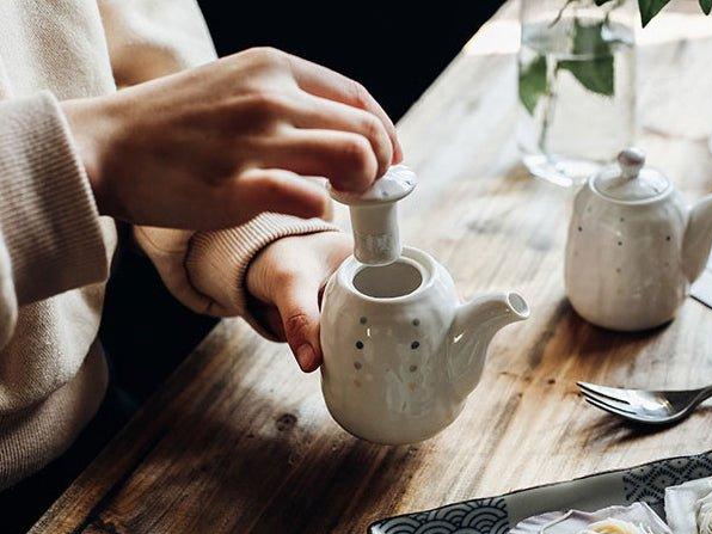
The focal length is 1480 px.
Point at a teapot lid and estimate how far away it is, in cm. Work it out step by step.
Location: (378, 215)
Edge pixels: (366, 263), (391, 166)
Size in the image = √((391 − 366)² + (263 − 166)²) = 100 px
True size ≈ 4.6 cm
Distance = focal length × true size / size in the image = 1480 × 4.6 / 100 = 68.1 cm
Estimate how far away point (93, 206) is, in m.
0.615
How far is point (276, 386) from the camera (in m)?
0.791
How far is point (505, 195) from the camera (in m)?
0.973
